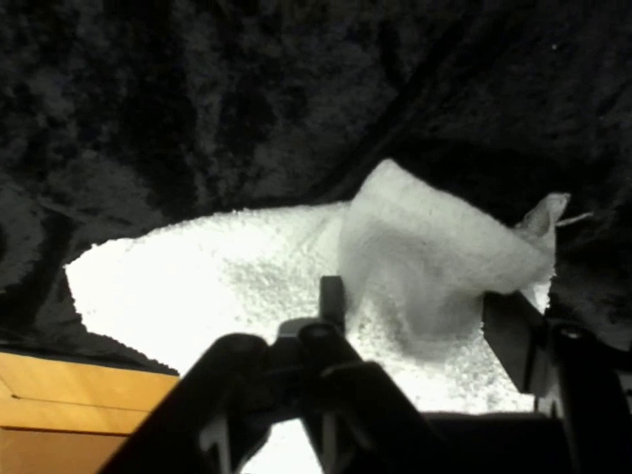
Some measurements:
> Calculate the distance from the spot at <445, 240> to the spot at <356, 414>. Measure in inches. Roughly is fine. Number only.
3
> Quick one: depth of the white cloth near <278, 270>, in inches? Roughly is fine. Number only.
7
> So how far away from us is the spot at <445, 240> in this picture, in inches? Roughly is fine. Number only.
6
> Range to the spot at <133, 333>, in inches? Roughly is fine. Number only.
8
> Say how far the spot at <473, 424> is from the white cloth near <278, 270>. Measure in inches. Roughly is fine. Number only.
4
> What depth does the camera see the spot at <473, 424> at, in inches? Roughly is fine. Number only.
4
